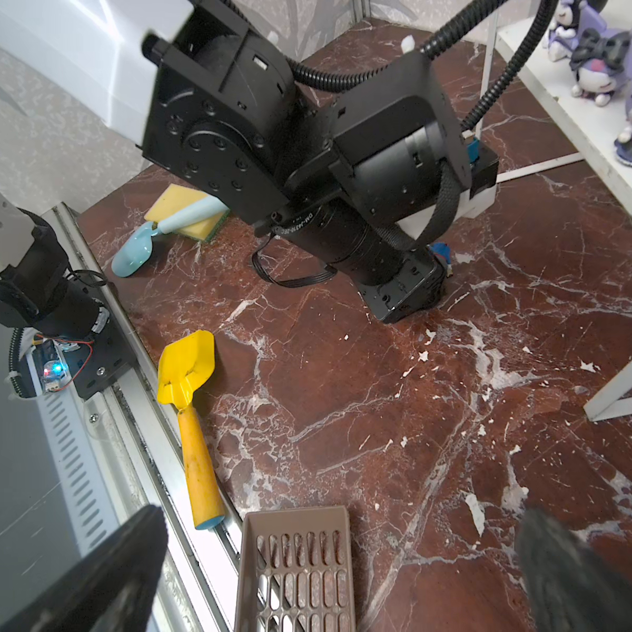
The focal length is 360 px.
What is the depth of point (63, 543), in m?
0.33
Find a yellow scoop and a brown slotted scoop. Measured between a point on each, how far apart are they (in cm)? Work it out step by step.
Yellow scoop: at (186, 361), depth ≈ 38.5 cm
Brown slotted scoop: at (295, 582), depth ≈ 28.0 cm
Offset across the image ≈ 19.9 cm
Depth offset = 38.5 - 28.0 = 10.5 cm
Total distance = sqrt(offset across the image^2 + depth offset^2) = sqrt(19.9^2 + 10.5^2) = 22.5 cm
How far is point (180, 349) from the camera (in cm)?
40.6
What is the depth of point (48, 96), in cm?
56.2
